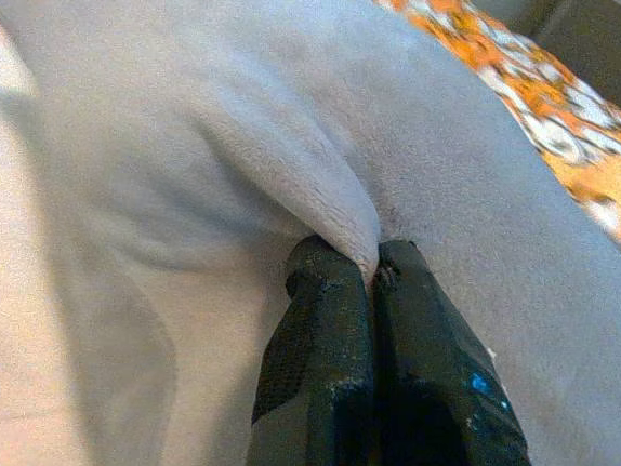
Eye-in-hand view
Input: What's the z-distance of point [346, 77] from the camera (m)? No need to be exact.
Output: 0.12 meters.
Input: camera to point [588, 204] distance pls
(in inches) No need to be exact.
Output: 18 inches.
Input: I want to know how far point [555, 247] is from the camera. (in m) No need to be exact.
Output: 0.11 meters.
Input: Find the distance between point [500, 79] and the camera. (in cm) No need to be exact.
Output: 74 centimeters.
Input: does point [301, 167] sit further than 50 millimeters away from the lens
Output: Yes.
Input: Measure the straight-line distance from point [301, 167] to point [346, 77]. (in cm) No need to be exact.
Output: 5 centimeters.
